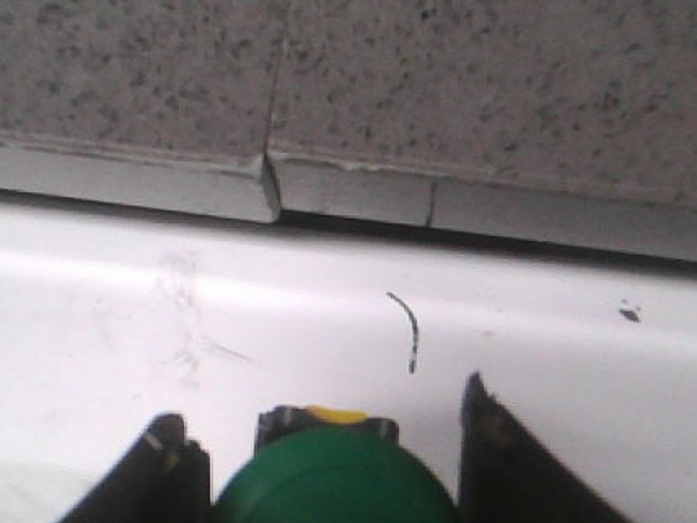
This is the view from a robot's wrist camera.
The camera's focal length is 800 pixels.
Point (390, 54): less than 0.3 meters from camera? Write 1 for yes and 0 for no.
1

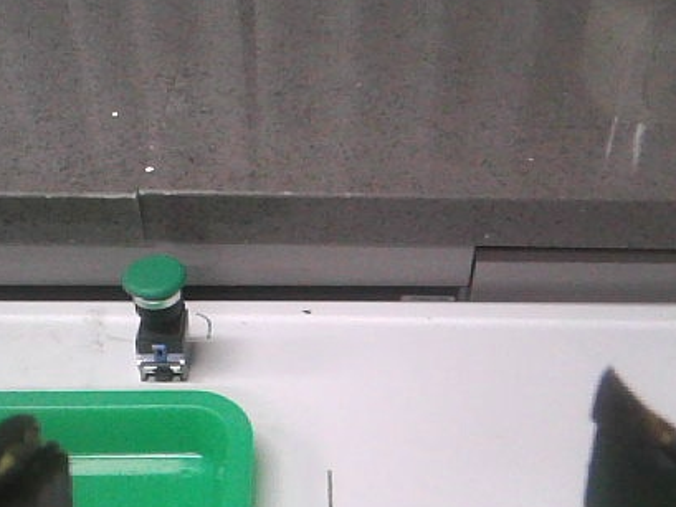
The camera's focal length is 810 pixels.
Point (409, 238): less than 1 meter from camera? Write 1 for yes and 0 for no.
1

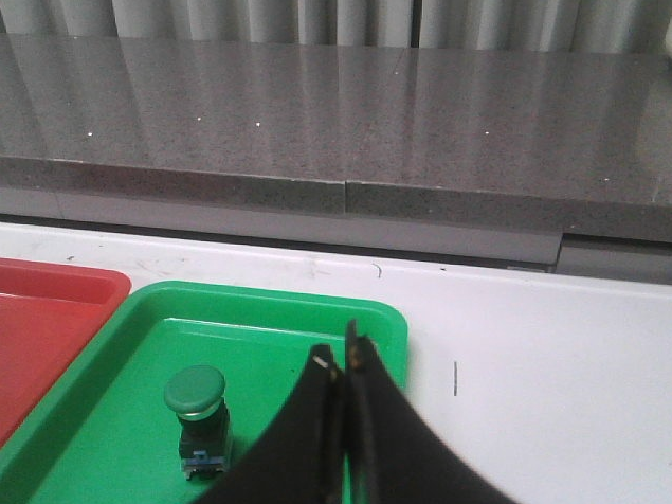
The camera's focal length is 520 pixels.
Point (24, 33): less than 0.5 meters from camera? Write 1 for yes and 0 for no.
0

